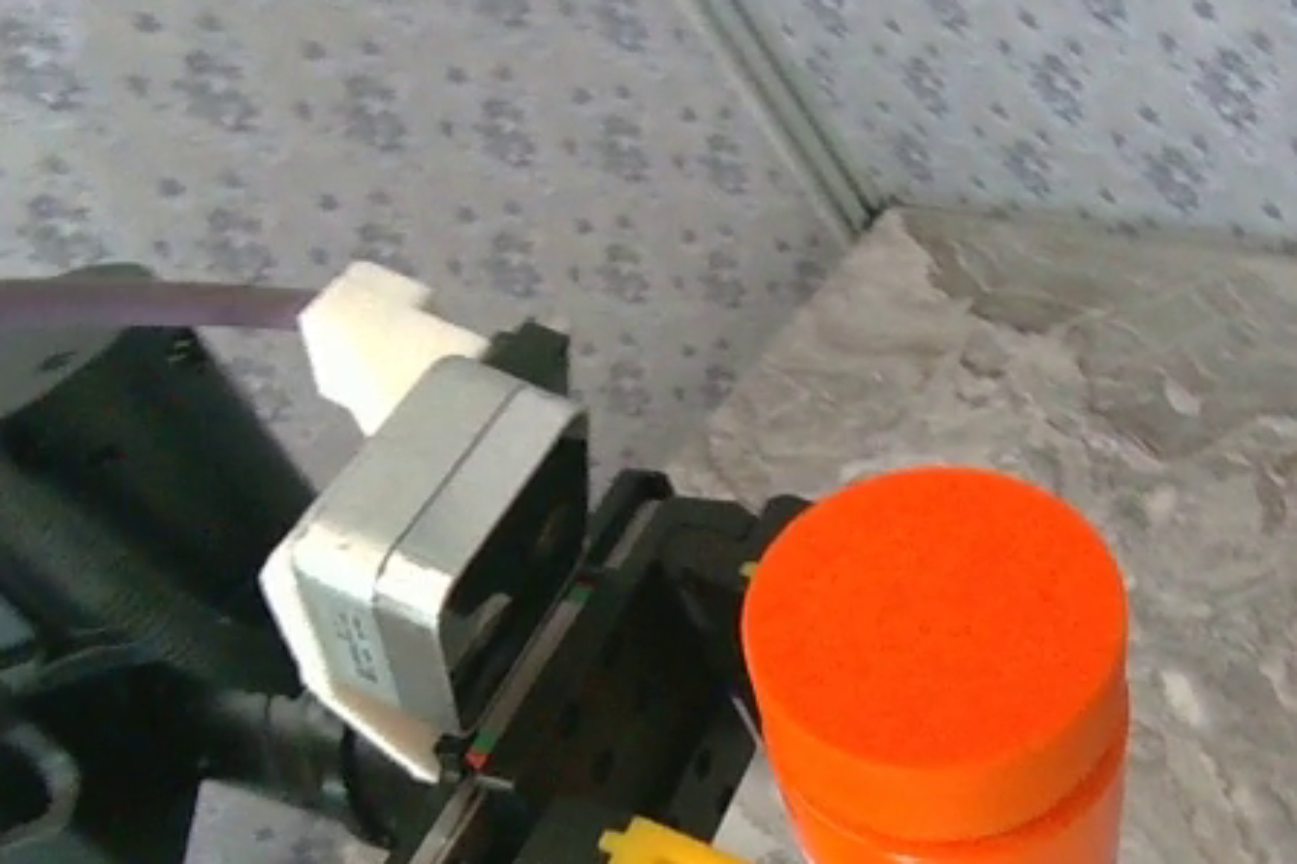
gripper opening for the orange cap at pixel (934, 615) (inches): 1.9
